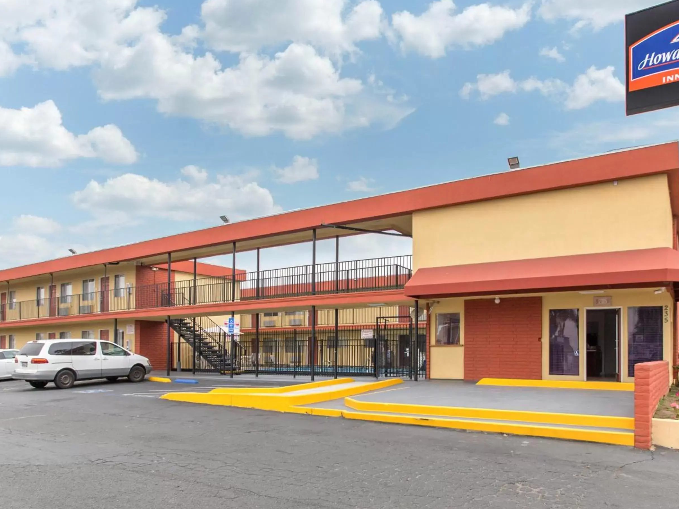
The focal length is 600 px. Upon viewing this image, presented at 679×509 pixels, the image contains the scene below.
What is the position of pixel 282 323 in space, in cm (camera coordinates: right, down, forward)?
(-363, 437, 3817)

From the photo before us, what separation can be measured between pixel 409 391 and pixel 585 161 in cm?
771

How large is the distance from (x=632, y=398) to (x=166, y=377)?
58.3 ft

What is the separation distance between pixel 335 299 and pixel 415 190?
4.75 metres

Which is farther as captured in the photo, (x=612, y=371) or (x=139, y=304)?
(x=139, y=304)

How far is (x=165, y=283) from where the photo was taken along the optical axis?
29140 mm

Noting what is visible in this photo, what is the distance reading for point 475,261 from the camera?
17.7 m

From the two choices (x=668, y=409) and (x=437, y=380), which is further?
(x=437, y=380)

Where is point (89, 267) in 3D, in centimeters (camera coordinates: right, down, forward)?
(-1399, 75, 3386)

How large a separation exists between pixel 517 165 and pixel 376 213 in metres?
4.91

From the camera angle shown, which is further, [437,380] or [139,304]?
[139,304]

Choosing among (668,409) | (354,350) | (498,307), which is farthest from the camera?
(354,350)

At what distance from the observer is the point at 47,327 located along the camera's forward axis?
35914 millimetres

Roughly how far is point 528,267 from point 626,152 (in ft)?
12.6

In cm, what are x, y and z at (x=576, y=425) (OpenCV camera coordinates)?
(411, 295, 1021)

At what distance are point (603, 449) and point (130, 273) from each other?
27.6 m

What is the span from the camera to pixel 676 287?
15.0 meters

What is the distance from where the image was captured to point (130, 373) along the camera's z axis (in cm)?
2266

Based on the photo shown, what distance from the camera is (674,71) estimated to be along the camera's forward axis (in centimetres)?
1706

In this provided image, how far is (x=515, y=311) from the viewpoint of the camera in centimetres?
1713

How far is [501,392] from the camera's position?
46.8ft

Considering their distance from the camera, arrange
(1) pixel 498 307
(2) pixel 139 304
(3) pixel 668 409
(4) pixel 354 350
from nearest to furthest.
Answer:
(3) pixel 668 409
(1) pixel 498 307
(4) pixel 354 350
(2) pixel 139 304

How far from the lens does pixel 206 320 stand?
34.8 m
